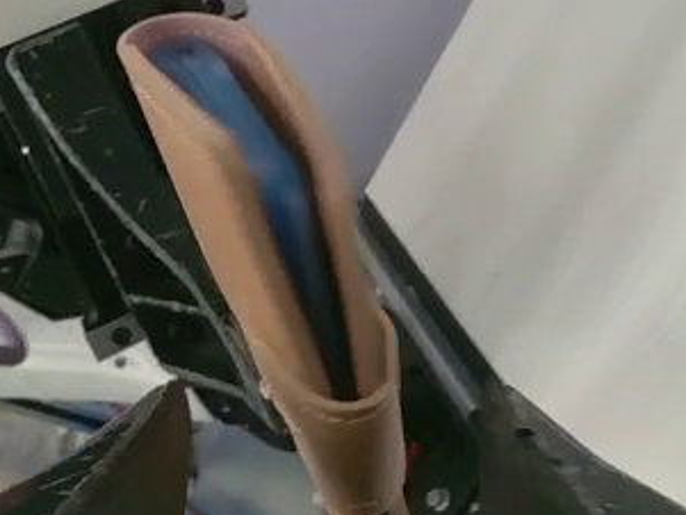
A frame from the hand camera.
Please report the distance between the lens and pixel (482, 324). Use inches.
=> 21.8 inches
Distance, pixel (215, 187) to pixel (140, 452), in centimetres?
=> 3.9 centimetres
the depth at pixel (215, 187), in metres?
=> 0.128 metres
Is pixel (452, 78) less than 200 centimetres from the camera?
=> yes
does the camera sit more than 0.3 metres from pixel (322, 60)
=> yes
